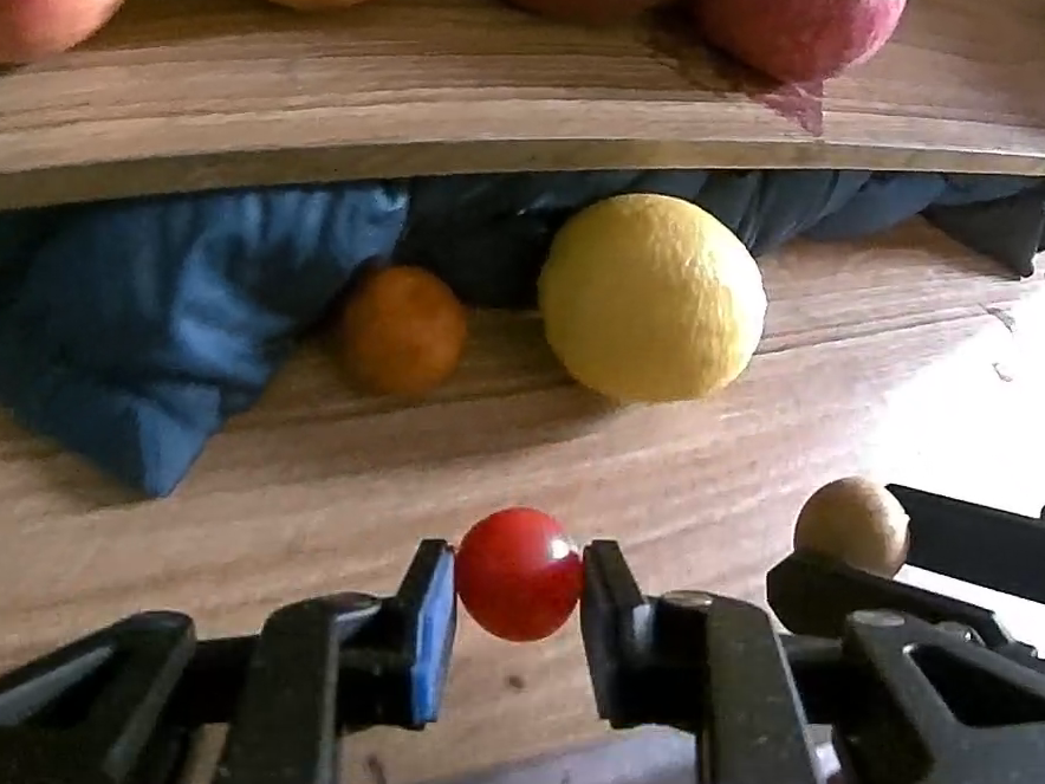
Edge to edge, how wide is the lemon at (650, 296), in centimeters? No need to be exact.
6 cm
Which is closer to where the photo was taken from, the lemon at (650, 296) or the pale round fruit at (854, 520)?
The pale round fruit
